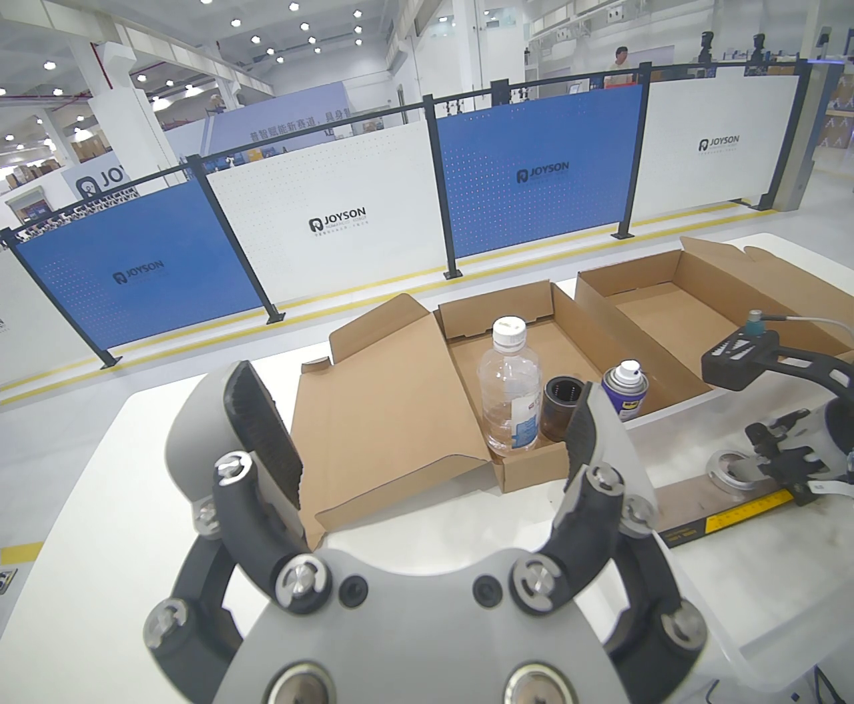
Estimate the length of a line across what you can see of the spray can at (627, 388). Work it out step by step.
Actual size ~ 5.2 cm
Edges: (616, 366), (639, 409)
Size in the image = sqrt((639 - 616)**2 + (409 - 366)**2) = 49 px
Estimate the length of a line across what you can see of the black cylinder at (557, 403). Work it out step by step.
Actual size ~ 8.0 cm
Edges: (545, 436), (568, 376)
Size in the image = sqrt((568 - 545)**2 + (436 - 376)**2) = 64 px
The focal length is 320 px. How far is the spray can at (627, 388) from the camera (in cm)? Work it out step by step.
Distance from the camera = focal length * actual size / size in the image = 320 * 5.2 / 49 = 34.0 cm
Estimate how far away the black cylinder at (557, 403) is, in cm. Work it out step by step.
Distance from the camera = focal length * actual size / size in the image = 320 * 8.0 / 64 = 40.0 cm
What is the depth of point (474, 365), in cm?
52.8
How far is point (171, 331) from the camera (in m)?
2.594
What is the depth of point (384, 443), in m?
0.404
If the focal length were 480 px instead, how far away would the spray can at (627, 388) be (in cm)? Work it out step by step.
Distance from the camera = focal length * actual size / size in the image = 480 * 5.2 / 49 = 50.9 cm
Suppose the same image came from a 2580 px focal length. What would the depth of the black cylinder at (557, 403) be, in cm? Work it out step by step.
Distance from the camera = focal length * actual size / size in the image = 2580 * 8.0 / 64 = 322.5 cm
